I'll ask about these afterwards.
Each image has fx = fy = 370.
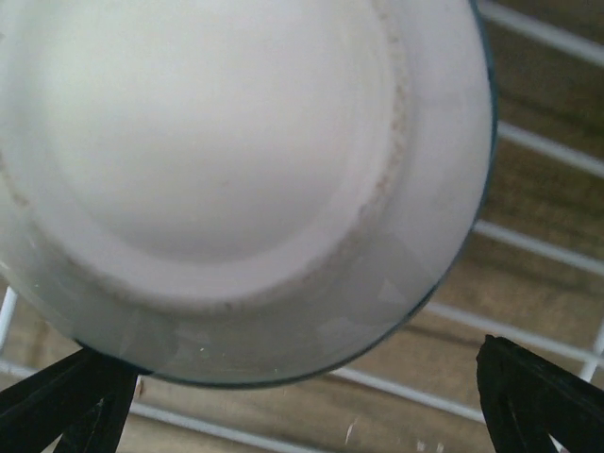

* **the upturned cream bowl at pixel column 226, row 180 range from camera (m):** 0.053
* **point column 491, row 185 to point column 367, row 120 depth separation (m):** 0.084
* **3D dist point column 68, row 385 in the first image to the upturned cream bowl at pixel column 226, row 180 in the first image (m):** 0.053
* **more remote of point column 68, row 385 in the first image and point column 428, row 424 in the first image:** point column 428, row 424 in the first image
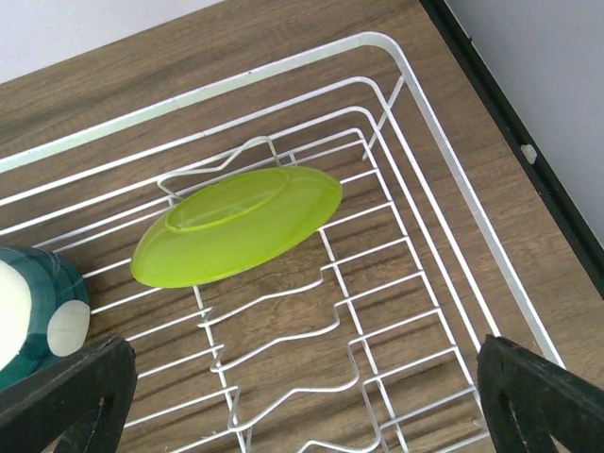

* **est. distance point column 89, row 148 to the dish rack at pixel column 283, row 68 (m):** 0.230
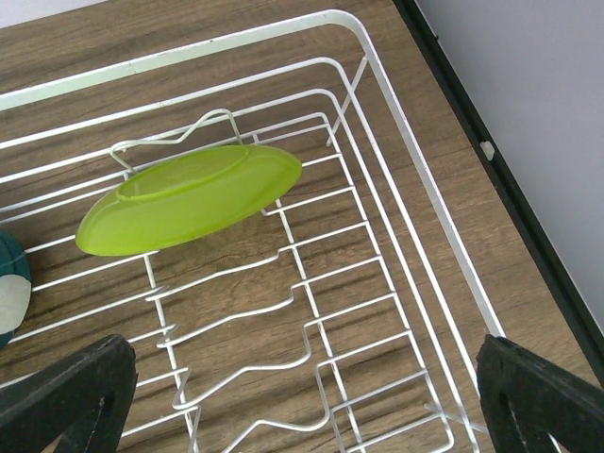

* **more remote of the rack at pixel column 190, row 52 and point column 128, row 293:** point column 128, row 293
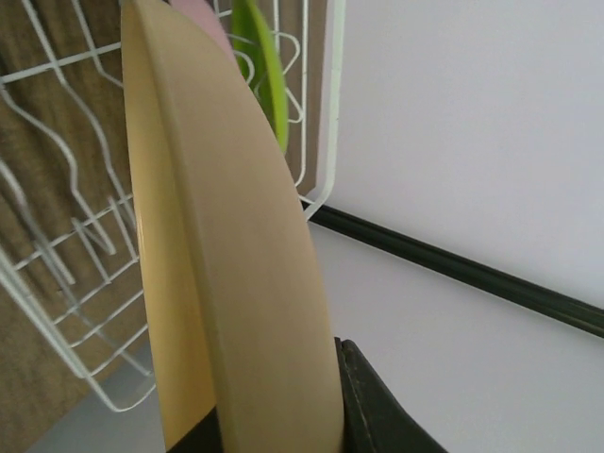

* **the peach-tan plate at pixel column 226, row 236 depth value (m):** 0.060
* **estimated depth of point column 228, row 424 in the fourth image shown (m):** 0.051
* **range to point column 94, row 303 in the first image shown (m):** 0.055
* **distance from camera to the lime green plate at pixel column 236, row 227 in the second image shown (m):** 0.206
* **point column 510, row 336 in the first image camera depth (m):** 0.145
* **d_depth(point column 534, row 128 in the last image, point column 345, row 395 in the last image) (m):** 0.397
